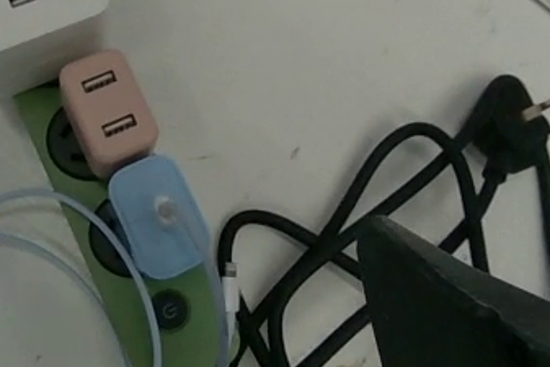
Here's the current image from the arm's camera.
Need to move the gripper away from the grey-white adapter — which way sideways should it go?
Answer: right
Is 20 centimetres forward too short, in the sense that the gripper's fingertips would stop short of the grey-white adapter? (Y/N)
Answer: N
